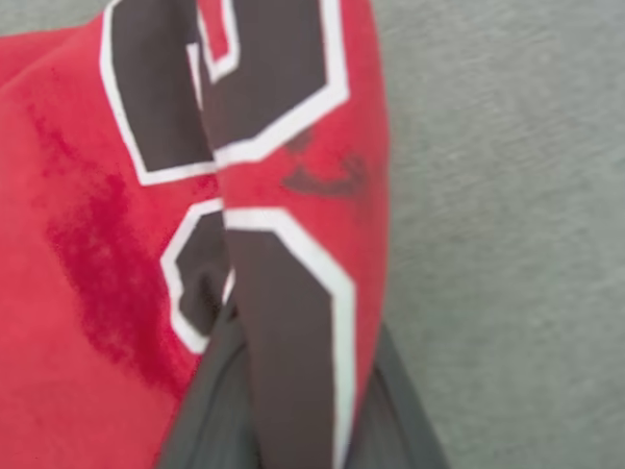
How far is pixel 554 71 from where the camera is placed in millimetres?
166

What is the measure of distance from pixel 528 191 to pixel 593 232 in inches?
0.87

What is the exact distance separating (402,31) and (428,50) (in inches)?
0.43

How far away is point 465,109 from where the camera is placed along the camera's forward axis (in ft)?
0.542

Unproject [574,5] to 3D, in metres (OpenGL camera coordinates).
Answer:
(0.088, 0.077, -0.171)

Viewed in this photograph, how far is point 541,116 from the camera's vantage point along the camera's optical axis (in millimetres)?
163

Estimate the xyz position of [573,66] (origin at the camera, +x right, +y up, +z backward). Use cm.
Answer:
(8.5, 5.5, -16.6)

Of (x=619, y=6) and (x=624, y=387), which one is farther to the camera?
(x=619, y=6)

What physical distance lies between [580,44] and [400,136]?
2.68 inches

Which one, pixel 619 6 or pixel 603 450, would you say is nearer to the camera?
pixel 603 450

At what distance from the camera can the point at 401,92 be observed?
0.545ft

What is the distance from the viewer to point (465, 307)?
0.501 feet

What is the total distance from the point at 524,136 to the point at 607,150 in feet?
0.083

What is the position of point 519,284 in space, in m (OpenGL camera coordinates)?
(0.061, -0.014, -0.153)

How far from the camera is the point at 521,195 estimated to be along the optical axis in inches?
6.24

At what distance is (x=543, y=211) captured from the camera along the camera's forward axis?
0.516ft

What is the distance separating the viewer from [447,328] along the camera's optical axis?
0.152m

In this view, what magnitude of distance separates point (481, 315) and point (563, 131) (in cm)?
6.4

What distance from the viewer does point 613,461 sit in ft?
0.468

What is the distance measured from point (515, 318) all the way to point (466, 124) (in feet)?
0.202
